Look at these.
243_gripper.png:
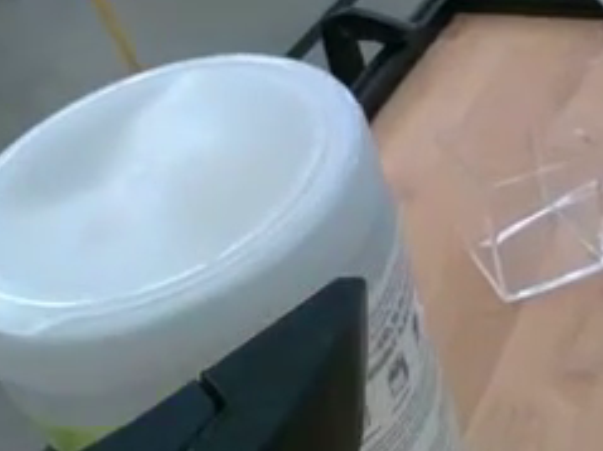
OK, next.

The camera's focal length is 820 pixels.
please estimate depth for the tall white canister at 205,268 17.1 centimetres
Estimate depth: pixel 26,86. 270.5 centimetres
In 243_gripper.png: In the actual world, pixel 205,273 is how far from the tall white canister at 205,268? 0.1 centimetres
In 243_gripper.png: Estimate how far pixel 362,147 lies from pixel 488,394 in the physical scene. 22.0 centimetres
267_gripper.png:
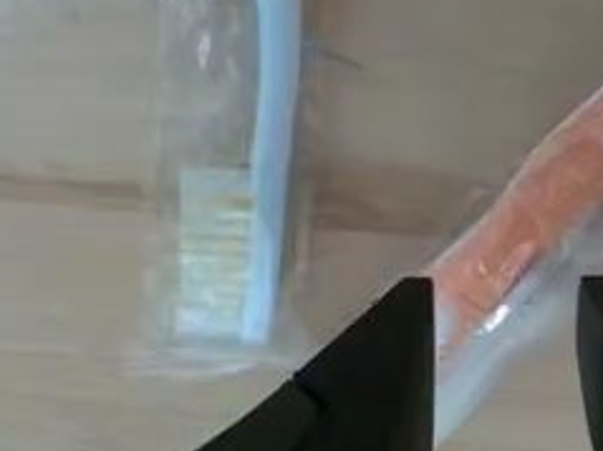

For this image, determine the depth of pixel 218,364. 16.2 centimetres
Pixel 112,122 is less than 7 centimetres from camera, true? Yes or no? no
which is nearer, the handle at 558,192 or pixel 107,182 the handle at 558,192
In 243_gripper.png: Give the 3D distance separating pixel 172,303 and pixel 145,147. 5.3 centimetres
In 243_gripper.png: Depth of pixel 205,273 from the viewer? 17.1 centimetres
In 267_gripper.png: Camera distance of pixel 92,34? 13.0 centimetres
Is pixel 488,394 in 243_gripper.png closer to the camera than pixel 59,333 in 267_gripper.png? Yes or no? no
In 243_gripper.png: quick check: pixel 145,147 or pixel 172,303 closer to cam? pixel 172,303
